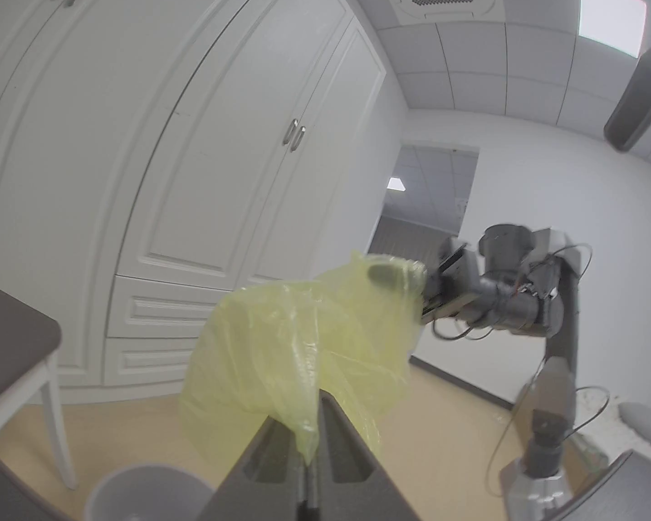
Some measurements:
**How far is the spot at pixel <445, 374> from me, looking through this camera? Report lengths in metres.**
Around 2.01 metres.

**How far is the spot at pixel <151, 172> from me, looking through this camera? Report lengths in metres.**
Around 0.47 metres.

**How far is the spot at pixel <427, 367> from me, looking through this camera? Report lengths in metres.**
Around 2.11 metres.

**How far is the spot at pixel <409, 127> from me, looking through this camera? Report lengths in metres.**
Around 2.67 metres.

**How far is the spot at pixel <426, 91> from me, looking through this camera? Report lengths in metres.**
Around 2.29 metres.

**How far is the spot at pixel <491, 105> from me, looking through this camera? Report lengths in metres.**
Around 2.01 metres.

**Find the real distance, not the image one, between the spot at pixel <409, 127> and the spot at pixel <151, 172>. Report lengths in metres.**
Around 3.02 metres.

